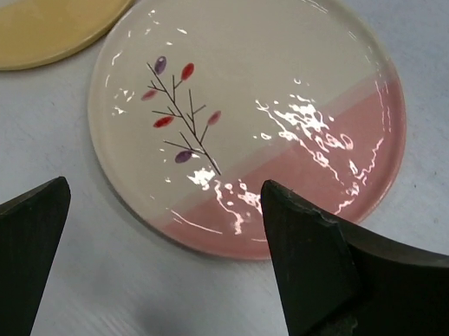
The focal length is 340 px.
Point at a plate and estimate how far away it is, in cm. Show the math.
Position in the image: (238, 80)
Edges: (103, 168), (386, 55)
Apparent span = √((386 - 103)² + (168 - 55)²) = 305 px
True span ≈ 21.7 cm
Distance from the camera = focal length × true span / apparent span = 340 × 21.7 / 305 = 24.2 cm
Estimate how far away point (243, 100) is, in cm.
23.9
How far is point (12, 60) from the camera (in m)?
0.24
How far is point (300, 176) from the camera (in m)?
0.22
